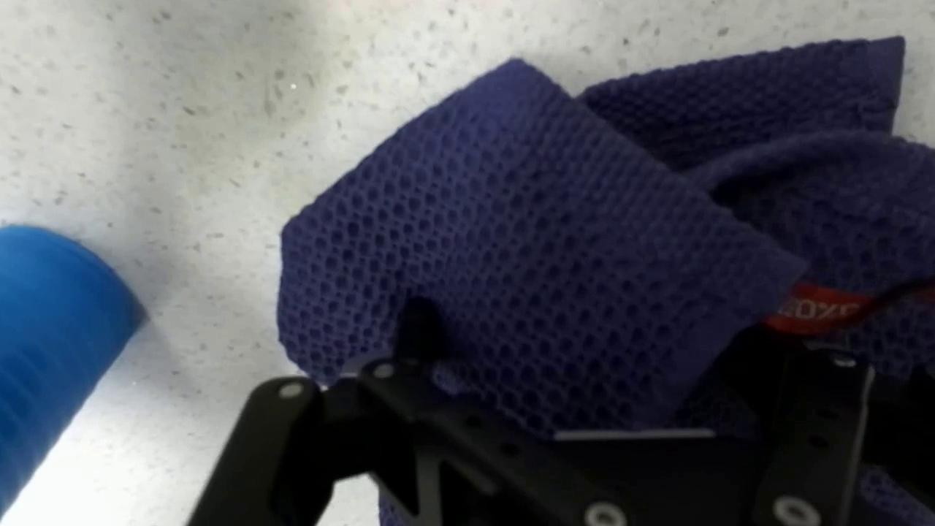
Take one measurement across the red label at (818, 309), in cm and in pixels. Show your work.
Actual size ≈ 1.2 cm
Opposite edges: (813, 333), (823, 287)
Apparent size = √((823 − 813)² + (333 − 287)²) = 47 px
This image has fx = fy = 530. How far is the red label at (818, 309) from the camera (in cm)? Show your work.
Depth = focal length × actual size / apparent size = 530 × 1.2 / 47 = 13.5 cm
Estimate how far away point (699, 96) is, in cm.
13.3
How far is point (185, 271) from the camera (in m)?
0.18
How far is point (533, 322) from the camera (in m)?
0.13
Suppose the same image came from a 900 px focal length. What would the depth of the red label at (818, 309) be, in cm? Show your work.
Depth = focal length × actual size / apparent size = 900 × 1.2 / 47 = 23.0 cm
